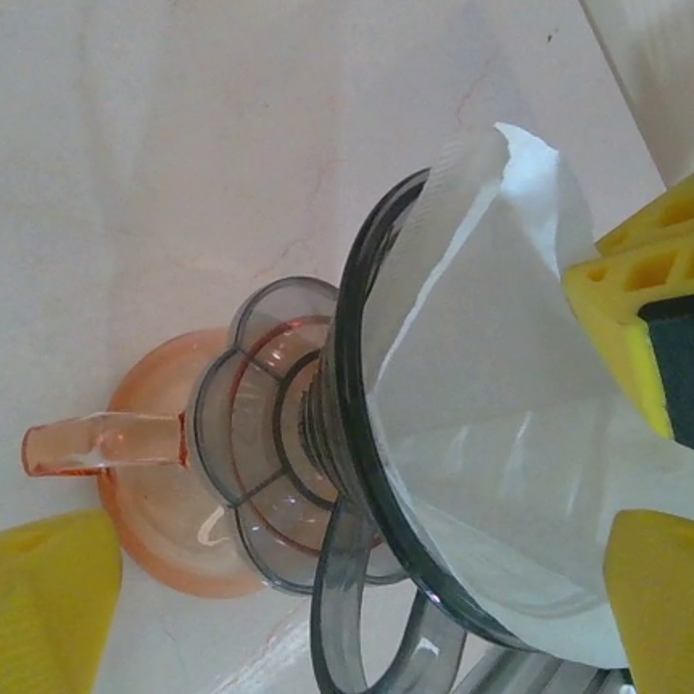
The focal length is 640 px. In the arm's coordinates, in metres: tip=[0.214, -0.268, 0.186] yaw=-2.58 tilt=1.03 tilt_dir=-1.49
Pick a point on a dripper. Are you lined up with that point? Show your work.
Dripper: at (356, 324)
Where the gripper would land, going straight down: (68, 571)
Offset right in the image: about 0.004 m
Offset up in the image: about 0.038 m
Image right, in the arm's axes = (cos(yaw), sin(yaw)) = (cos(-2.58), sin(-2.58)) = (-0.846, -0.533)
Image up, in the arm's axes = (-sin(yaw), cos(yaw)) = (0.533, -0.846)
Move = offset right * image right + offset up * image up = 0.004 * (-0.846, -0.533) + 0.038 * (0.533, -0.846) = (0.017, -0.034) m
Goal = tip + move = (0.214, -0.268) + (0.017, -0.034) = (0.231, -0.302) m
Length of the move = sqrt(0.017^2 + (-0.034)^2) = 0.038 m
Lined up (within 0.02 m)? 0.038 >= 0.02, so no
